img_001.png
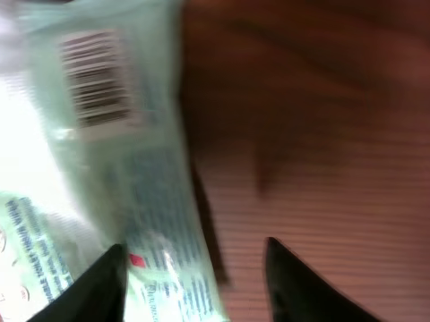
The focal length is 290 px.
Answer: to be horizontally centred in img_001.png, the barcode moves right.
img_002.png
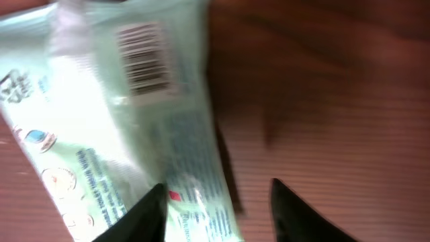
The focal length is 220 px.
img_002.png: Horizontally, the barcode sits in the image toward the left.
